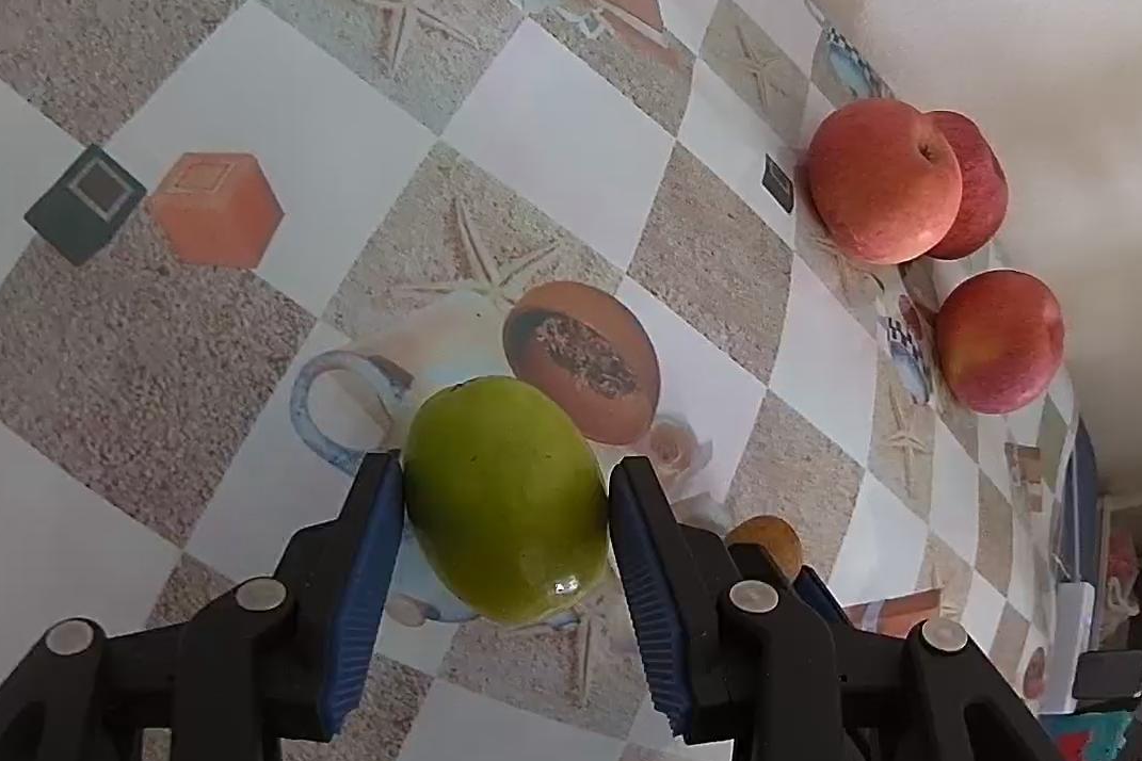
Along the camera's viewing axis, the green fruit at <501, 479> is 10.7 centimetres out.
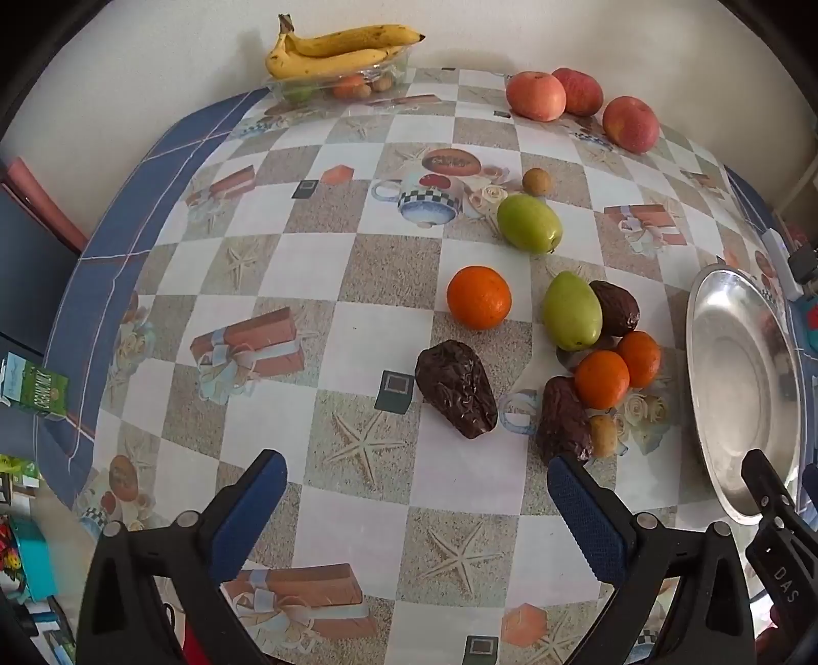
Along the camera's viewing axis, the small tan round fruit at <603, 428> is 15.3 centimetres out.
